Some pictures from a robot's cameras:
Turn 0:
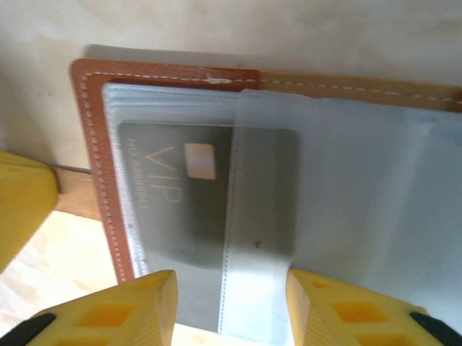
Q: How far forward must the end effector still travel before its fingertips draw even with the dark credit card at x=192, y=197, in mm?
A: 9 mm
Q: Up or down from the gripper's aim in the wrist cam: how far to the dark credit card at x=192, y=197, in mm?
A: 27 mm up
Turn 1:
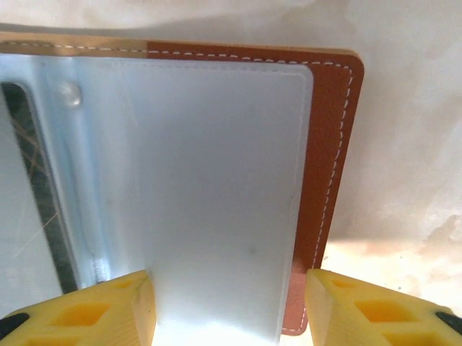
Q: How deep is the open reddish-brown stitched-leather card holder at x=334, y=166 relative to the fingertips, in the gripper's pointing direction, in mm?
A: 6 mm
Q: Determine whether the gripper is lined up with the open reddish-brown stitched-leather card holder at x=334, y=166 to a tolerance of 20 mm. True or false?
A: false
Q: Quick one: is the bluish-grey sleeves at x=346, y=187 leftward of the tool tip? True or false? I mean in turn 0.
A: false
